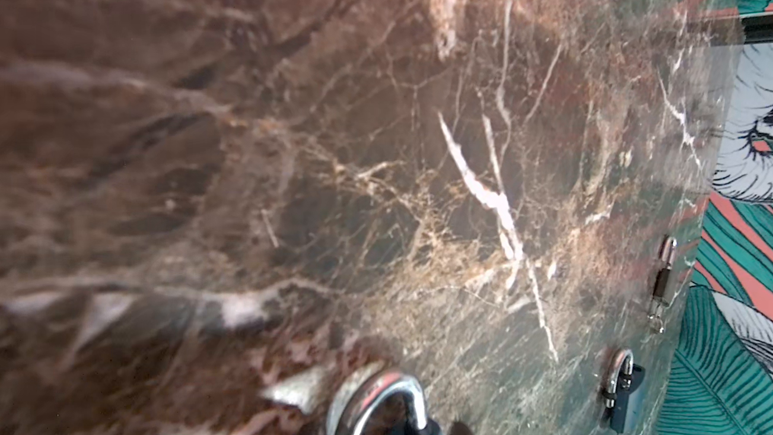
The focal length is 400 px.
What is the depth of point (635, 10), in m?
0.210
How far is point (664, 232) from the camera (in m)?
0.381
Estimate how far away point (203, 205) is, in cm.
6.9
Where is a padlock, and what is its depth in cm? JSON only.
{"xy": [624, 390], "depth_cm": 33.1}
